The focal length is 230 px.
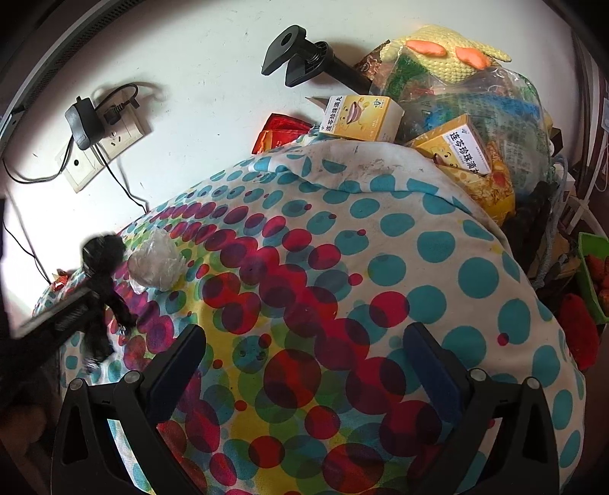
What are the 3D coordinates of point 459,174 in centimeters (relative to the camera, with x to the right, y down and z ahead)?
(13.0, -7.0, 15.5)

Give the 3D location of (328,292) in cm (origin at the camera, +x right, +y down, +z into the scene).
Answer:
(1.5, 2.1, 14.4)

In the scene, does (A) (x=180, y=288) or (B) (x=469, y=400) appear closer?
(B) (x=469, y=400)

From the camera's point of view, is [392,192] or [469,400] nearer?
[469,400]

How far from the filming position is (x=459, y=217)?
0.422 ft

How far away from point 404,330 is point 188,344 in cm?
10.4

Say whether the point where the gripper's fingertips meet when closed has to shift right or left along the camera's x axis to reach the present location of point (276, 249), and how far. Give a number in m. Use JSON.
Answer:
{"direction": "left", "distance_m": 0.022}

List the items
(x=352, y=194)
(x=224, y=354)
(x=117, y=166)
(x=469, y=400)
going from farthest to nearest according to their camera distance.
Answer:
1. (x=117, y=166)
2. (x=352, y=194)
3. (x=224, y=354)
4. (x=469, y=400)

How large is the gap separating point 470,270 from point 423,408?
0.079 m

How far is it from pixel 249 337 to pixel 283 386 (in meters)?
0.039

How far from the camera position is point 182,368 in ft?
0.272

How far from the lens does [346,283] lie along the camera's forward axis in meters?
0.144

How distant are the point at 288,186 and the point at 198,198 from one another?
139mm

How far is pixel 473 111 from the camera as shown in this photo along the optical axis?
176 mm

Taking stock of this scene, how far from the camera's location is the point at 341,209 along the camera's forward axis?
0.620 feet

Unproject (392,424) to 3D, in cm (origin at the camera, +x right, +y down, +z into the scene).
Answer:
(4.2, 7.8, 8.4)

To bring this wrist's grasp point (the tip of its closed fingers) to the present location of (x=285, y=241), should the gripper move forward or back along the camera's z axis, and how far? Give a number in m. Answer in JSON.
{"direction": "forward", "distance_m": 0.053}

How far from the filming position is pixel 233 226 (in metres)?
0.219

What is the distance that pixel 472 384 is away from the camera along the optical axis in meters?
0.057

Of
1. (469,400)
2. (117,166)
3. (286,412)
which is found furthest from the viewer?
(117,166)

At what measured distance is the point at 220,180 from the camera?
30.4 centimetres

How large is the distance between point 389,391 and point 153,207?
405mm

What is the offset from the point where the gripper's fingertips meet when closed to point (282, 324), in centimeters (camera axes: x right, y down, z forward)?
(-1.4, 0.3, 0.8)

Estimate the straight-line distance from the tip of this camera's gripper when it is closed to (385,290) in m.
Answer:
0.051

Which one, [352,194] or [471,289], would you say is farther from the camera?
[352,194]

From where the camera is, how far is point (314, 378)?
0.111 metres

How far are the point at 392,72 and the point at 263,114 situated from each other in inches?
7.43
